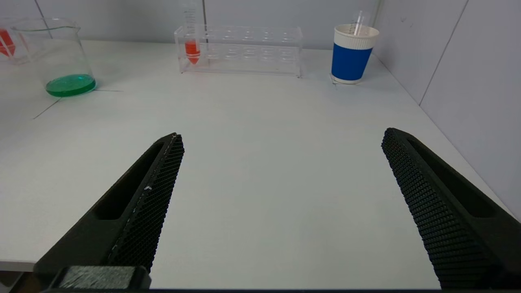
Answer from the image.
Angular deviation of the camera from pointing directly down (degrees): 52
